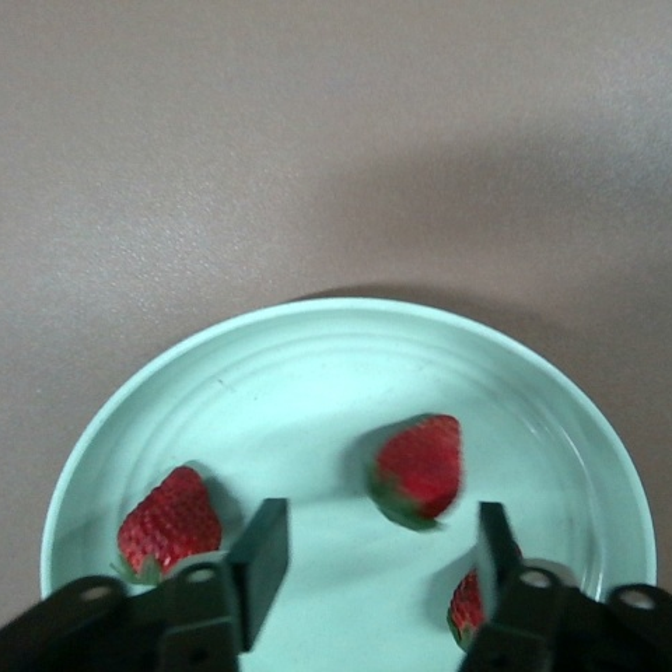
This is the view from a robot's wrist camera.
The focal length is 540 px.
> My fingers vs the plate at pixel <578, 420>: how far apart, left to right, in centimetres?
From here, 6.3 cm right.
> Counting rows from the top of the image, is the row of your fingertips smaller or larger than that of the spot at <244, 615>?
The row number is smaller for the fingertips.
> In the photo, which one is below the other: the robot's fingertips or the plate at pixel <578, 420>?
The robot's fingertips appear below the plate at pixel <578, 420> in the photo.
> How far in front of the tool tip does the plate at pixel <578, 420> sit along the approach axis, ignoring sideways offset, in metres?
Close to 0.014 m.
